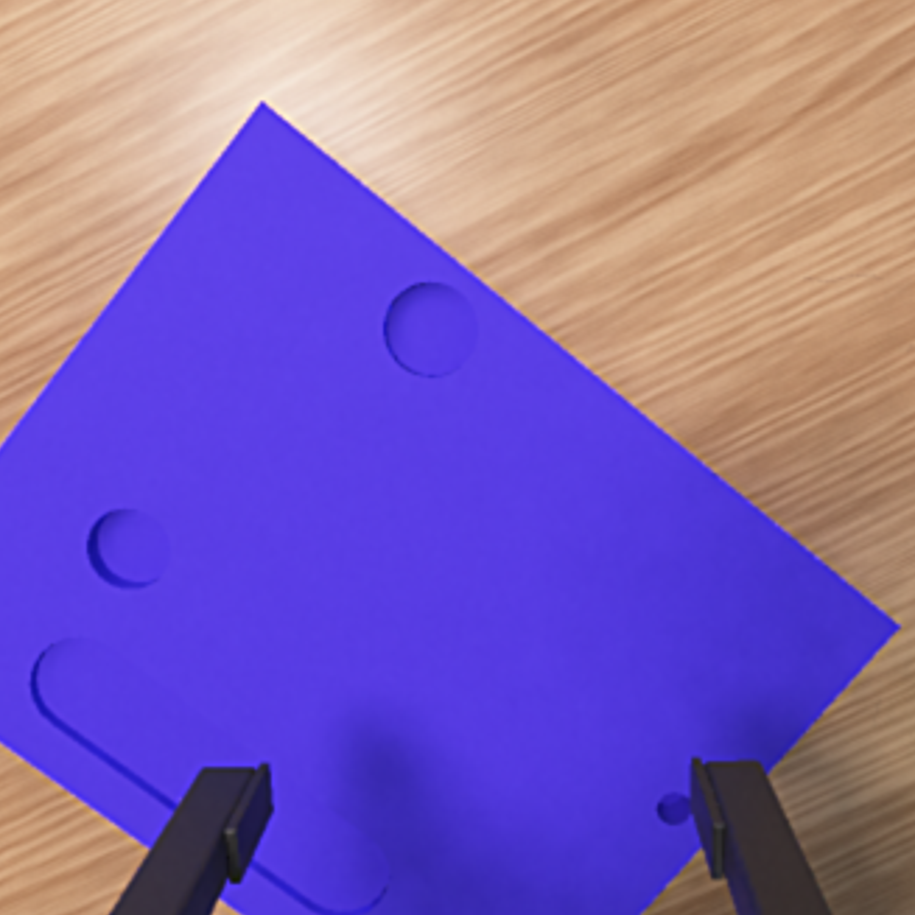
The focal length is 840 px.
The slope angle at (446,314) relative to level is 0°.
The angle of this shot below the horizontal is 79°.
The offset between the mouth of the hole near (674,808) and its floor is 1 centimetre.
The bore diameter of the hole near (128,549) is 2 centimetres.
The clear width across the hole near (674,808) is 1 centimetre.
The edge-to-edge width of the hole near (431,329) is 2 centimetres.
